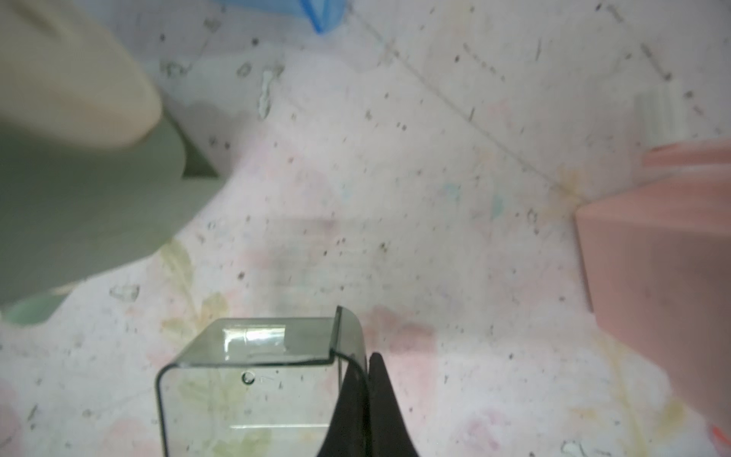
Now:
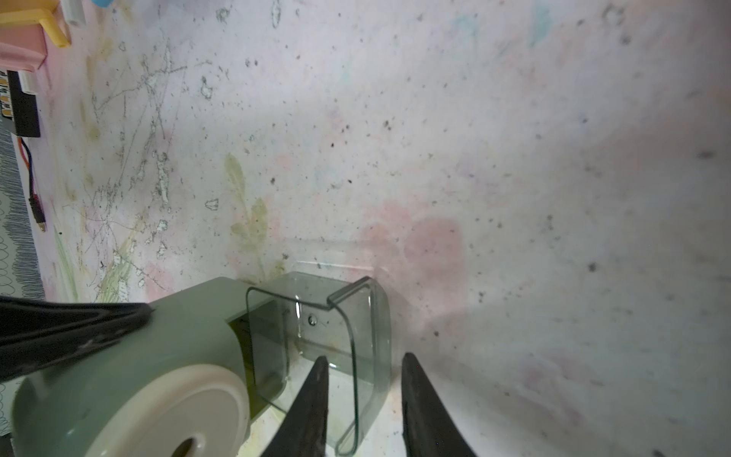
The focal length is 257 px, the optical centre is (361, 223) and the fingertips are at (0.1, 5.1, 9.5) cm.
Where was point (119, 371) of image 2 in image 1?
out of view
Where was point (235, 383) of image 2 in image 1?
out of view
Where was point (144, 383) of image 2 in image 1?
out of view
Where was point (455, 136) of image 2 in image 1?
[437, 266]
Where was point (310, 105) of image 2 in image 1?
[301, 210]
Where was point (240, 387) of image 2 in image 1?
out of view
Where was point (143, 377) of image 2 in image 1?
out of view
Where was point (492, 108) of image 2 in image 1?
[464, 253]
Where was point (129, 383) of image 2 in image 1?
out of view
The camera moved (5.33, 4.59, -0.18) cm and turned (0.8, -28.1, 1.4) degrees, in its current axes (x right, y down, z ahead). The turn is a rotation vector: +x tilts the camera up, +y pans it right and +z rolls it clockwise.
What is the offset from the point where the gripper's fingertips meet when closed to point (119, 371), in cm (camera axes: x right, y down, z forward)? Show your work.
In image 1: out of view, so can't triangulate
Depth ≈ 8.5 cm
Right of the camera ≈ -8.1 cm
Down from the camera ≈ 4.6 cm
Offset = (right, down, depth) − fingertips = (-8.1, 4.6, 8.5) − (0.1, 5.1, 9.5) = (-8.2, -0.5, -1.0) cm
Between the fingers? no
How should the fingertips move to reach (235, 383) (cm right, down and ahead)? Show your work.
In image 1: out of view, so can't triangulate
Depth ≈ 10.1 cm
Right of the camera ≈ -5.0 cm
Down from the camera ≈ 5.9 cm
Offset = (right, down, depth) − fingertips = (-5.0, 5.9, 10.1) − (0.1, 5.1, 9.5) = (-5.1, 0.8, 0.6) cm
Between the fingers? no
